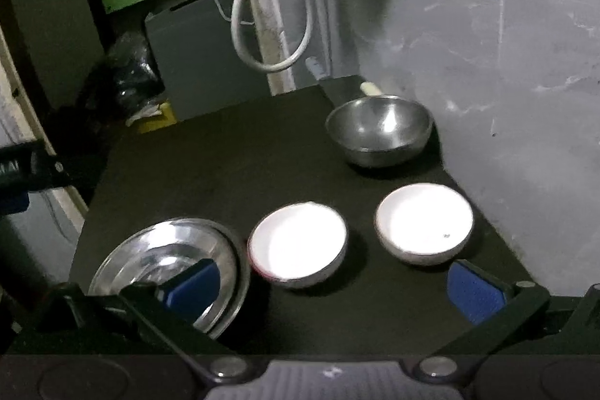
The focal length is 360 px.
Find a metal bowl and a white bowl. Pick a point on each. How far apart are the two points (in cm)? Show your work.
Metal bowl: pixel (378, 131), depth ~ 44.0 cm
White bowl: pixel (424, 223), depth ~ 33.2 cm
Gap in the image plane ~ 10.4 cm
Depth gap = 44.0 - 33.2 = 10.8 cm
Straight-line distance = sqrt(gap in the image plane**2 + depth gap**2) = sqrt(10.4**2 + 10.8**2) = 15.0 cm
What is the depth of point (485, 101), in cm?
29.8
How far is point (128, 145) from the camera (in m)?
0.564
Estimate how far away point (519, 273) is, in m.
0.282
